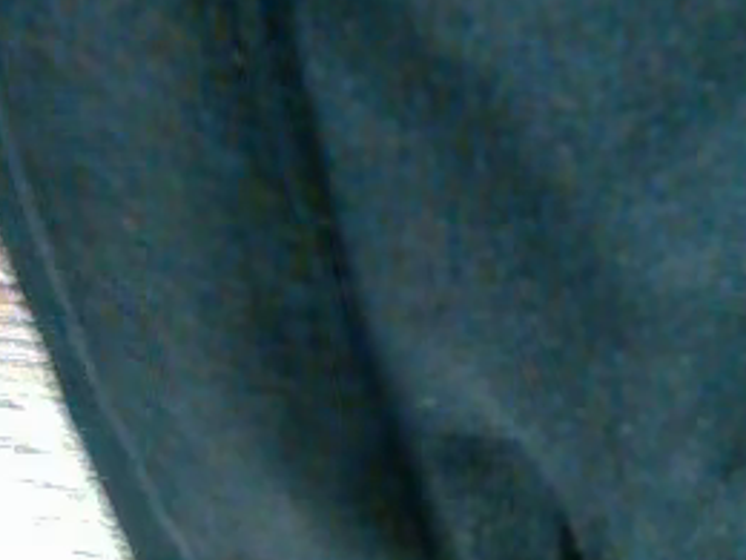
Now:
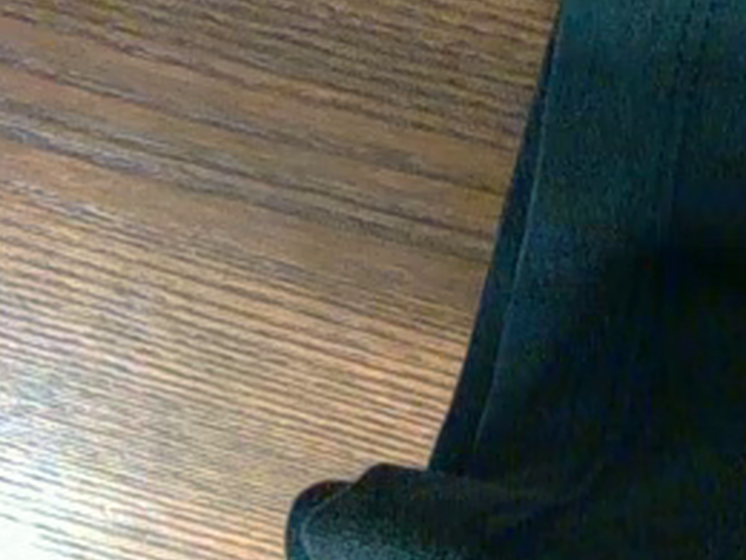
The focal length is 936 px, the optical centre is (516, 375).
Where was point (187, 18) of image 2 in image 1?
out of view
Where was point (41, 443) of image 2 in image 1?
out of view
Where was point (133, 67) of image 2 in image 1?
out of view
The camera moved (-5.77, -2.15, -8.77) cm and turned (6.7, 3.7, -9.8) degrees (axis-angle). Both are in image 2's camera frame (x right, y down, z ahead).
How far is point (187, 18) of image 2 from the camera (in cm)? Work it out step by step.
In image 1: out of view, so can't triangulate
Estimated depth ~ 15.4 cm
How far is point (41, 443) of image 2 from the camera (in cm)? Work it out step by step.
In image 1: out of view, so can't triangulate
Estimated depth ~ 17.2 cm
